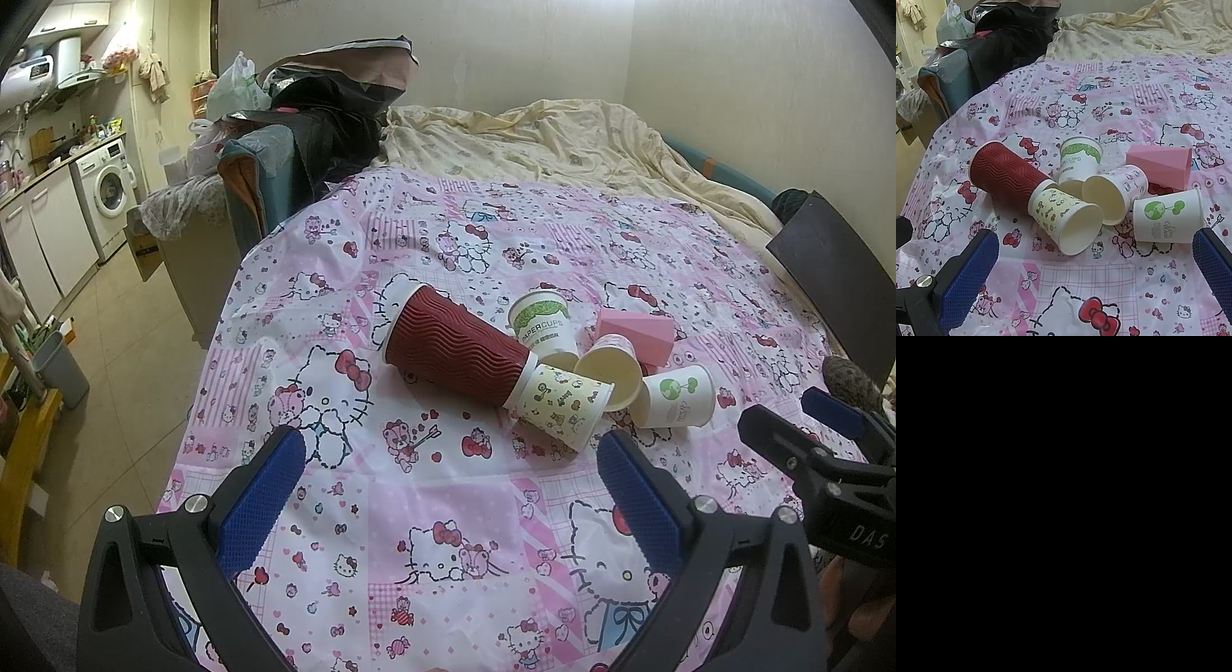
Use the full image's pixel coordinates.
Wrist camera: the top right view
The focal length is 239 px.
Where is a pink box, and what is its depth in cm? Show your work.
Location: (1161, 164)
Edges: (1137, 166), (1190, 170)
Size in pixels = sqrt((1190 - 1137)^2 + (170 - 166)^2) = 53 px
Physical size: about 7.8 cm
Distance = focal length * physical size / size in pixels = 239 * 7.8 / 53 = 35.2 cm
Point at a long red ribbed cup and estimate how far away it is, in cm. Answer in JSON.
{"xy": [1006, 174], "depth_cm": 31.9}
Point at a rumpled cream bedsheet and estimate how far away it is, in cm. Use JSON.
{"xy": [1162, 26], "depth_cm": 117.7}
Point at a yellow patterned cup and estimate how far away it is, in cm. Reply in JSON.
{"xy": [1062, 217], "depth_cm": 25.9}
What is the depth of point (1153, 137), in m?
0.456
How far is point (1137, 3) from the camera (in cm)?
135.8
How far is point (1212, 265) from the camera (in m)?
0.086
